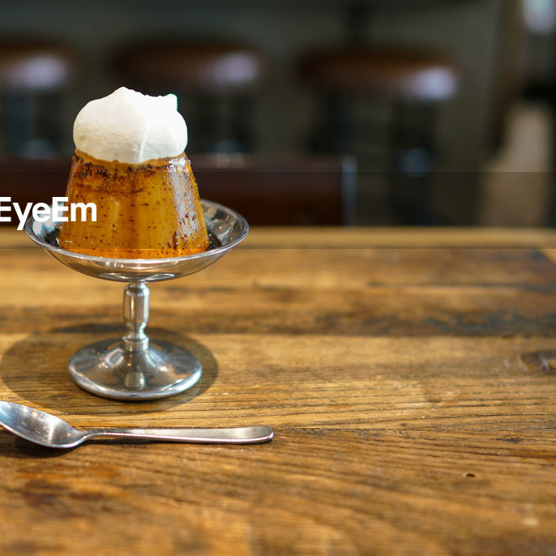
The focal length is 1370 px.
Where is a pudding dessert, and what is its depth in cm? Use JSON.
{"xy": [133, 181], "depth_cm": 68.0}
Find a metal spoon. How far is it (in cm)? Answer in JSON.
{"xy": [74, 437], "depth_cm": 65.6}
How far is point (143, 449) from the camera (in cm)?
65.4
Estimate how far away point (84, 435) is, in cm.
65.7
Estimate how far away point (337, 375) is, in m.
0.708
